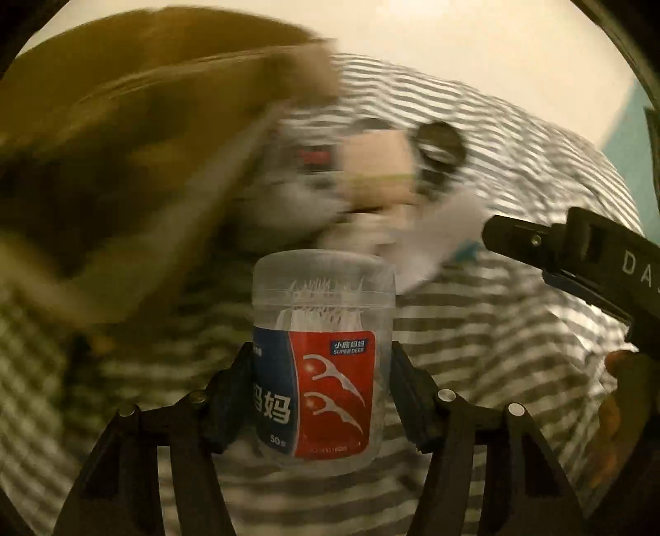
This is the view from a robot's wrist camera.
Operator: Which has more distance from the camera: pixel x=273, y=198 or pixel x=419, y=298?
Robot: pixel x=419, y=298
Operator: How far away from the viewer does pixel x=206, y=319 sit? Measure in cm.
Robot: 15.0
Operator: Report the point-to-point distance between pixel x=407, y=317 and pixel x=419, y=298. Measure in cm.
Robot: 1.8
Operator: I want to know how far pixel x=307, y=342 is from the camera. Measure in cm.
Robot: 8.7
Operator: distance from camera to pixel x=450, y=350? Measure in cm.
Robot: 15.3
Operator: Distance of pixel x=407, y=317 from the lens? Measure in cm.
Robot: 16.3
